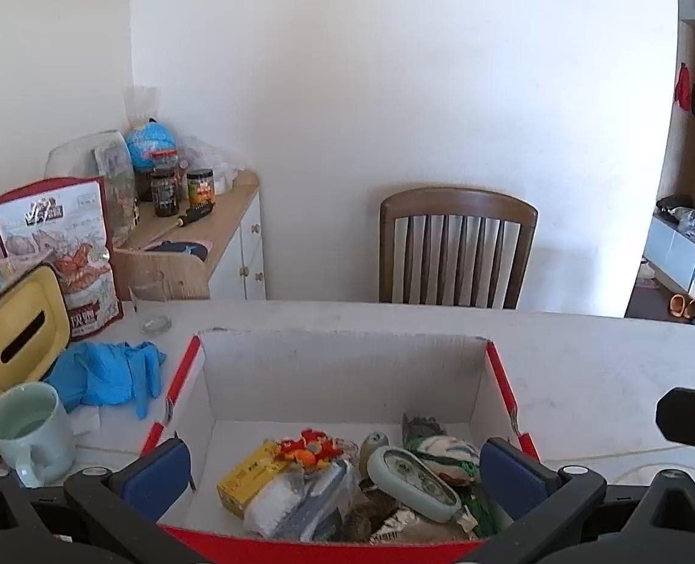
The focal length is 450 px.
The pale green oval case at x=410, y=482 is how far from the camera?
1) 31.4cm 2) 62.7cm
1
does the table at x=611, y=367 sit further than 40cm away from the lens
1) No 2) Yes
2
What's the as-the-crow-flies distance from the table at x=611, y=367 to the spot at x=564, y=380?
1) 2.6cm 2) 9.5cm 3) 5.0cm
2
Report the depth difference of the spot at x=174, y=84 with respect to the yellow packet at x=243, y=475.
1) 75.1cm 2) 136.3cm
1
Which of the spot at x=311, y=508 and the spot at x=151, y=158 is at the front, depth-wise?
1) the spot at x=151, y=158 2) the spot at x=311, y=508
2
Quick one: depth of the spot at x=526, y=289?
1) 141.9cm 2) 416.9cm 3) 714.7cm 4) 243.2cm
1
